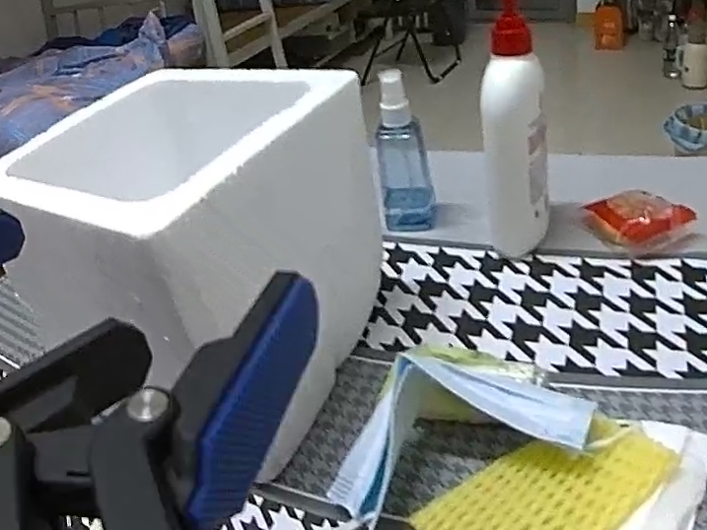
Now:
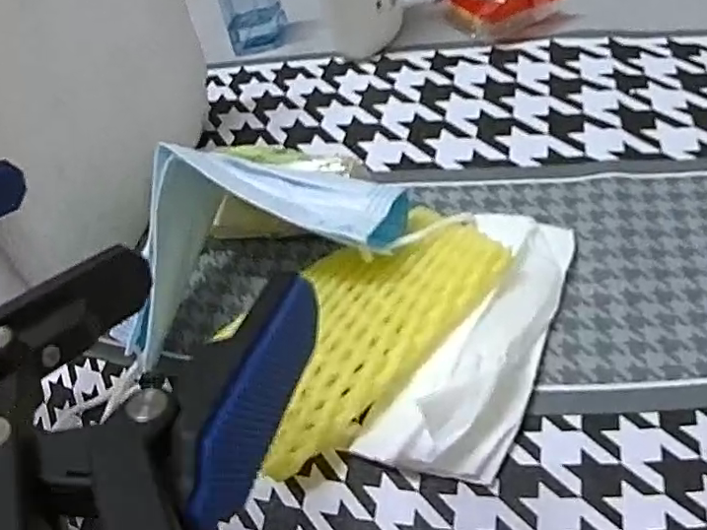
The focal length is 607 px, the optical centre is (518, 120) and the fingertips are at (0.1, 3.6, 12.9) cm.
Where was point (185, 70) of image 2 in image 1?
[369, 256]
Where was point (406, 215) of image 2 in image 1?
[596, 422]
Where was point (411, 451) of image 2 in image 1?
out of view
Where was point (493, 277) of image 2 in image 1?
[665, 473]
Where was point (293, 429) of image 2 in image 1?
out of view
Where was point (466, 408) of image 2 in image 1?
out of view
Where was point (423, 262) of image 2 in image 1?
[611, 460]
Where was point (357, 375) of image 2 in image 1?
out of view
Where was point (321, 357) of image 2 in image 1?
[537, 528]
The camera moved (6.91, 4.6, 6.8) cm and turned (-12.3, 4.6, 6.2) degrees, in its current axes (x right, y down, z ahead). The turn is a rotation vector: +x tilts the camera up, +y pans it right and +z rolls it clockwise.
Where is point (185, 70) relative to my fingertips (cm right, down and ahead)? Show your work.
Same point in image 1: (369, 256)
Lens distortion: too large to triangulate
Estimated depth ≈ 30.5 cm
Right of the camera ≈ -18.8 cm
Down from the camera ≈ -2.8 cm
Offset = (right, down, depth) - fingertips = (-18.8, -2.8, 30.5) - (0.1, 3.6, 12.9) = (-18.9, -6.4, 17.6) cm
Between the fingers? no
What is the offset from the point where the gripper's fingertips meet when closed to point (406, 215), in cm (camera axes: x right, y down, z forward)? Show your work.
Same point in image 1: (596, 422)
Lens distortion: too large to triangulate
Estimated depth ≈ 22.1 cm
Right of the camera = (x - centre x) × depth / focal length = (406 - 518) × 22.1 / 607 = -4.1 cm
Down from the camera = (y - centre y) × depth / focal length = (215 - 120) × 22.1 / 607 = 3.5 cm
Offset = (right, down, depth) - fingertips = (-4.1, 3.5, 22.1) - (0.1, 3.6, 12.9) = (-4.2, -0.1, 9.2) cm
Between the fingers? no
